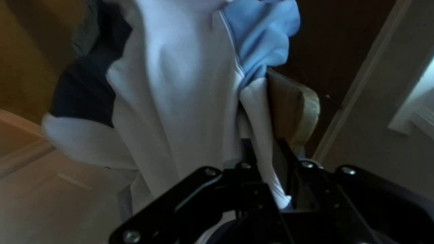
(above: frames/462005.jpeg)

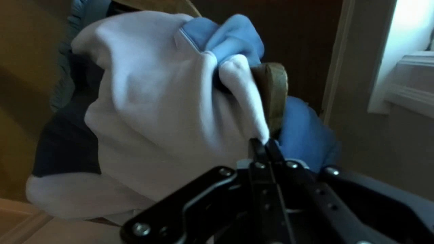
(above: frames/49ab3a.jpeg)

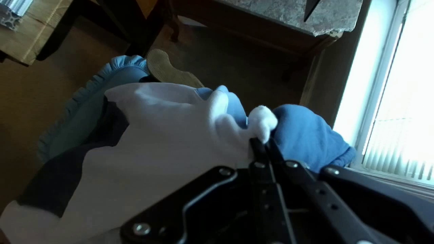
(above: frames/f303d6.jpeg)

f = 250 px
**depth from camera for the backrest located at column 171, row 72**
0.600 m

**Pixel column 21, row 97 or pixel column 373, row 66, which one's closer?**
pixel column 373, row 66

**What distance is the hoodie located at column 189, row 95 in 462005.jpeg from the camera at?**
0.364 m

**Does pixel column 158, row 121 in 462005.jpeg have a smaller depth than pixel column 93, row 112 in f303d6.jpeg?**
yes

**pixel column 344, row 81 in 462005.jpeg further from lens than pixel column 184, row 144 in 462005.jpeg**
yes

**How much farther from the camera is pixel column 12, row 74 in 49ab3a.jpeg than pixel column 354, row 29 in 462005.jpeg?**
0.317 m

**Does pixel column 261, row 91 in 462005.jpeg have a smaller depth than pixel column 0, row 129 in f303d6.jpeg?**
yes

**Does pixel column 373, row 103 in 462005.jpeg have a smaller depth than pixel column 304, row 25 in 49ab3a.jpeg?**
yes

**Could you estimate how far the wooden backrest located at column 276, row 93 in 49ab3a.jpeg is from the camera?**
0.203 m

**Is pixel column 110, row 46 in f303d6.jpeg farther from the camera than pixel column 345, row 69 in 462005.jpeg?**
yes

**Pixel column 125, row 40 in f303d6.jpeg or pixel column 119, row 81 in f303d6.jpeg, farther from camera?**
pixel column 125, row 40 in f303d6.jpeg

